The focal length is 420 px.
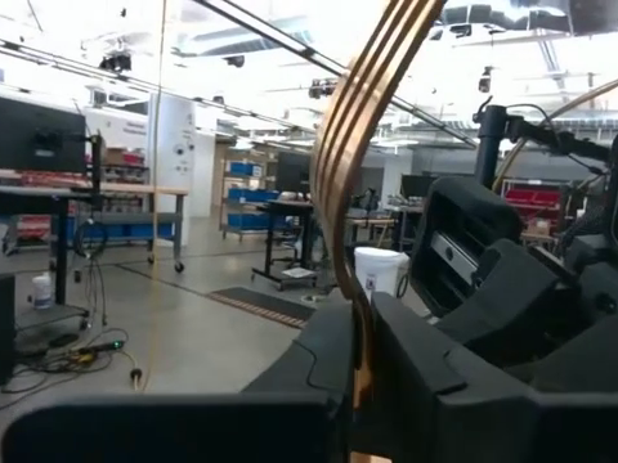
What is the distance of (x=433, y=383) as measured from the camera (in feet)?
0.198

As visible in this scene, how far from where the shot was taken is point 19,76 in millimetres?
5047

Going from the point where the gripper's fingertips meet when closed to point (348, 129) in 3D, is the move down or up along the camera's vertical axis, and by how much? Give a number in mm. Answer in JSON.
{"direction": "up", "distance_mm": 42}

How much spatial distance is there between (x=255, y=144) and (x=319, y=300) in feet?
9.866

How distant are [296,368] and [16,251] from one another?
17.963 ft

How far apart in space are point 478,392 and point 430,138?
6065 mm

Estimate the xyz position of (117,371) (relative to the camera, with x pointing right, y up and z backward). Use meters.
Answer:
(-1.104, -0.809, -2.435)

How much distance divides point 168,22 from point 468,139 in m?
4.060

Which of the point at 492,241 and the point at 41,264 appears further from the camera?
the point at 41,264

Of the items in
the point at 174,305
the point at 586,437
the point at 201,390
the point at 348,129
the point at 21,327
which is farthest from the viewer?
the point at 174,305

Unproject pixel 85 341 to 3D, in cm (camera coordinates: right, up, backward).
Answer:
(-145.5, -71.9, -275.3)

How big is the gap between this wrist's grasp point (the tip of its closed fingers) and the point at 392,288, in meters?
3.614

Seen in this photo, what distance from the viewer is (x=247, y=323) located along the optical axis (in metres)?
3.426

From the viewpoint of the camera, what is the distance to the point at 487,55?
15.614 feet

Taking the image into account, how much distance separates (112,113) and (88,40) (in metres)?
0.902

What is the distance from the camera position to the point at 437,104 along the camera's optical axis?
566.8cm

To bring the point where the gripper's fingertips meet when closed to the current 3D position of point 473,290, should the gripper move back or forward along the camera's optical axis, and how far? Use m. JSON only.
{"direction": "forward", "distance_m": 0.072}

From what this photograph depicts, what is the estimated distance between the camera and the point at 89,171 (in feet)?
9.737

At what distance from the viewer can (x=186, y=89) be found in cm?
589.0

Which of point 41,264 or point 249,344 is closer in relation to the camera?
point 249,344

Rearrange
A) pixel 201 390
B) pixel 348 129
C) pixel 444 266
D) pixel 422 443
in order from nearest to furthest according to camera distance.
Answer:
pixel 422 443, pixel 348 129, pixel 444 266, pixel 201 390

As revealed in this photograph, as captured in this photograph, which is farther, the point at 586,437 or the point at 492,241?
the point at 492,241

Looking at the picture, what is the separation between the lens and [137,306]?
140.68 inches

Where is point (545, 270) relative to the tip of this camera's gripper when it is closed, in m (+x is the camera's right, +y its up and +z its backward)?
(0.061, 0.008, -0.020)

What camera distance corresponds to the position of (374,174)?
579.8cm

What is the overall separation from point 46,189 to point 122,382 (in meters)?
1.354

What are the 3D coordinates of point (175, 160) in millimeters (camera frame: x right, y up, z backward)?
(-1865, 1004, -5937)
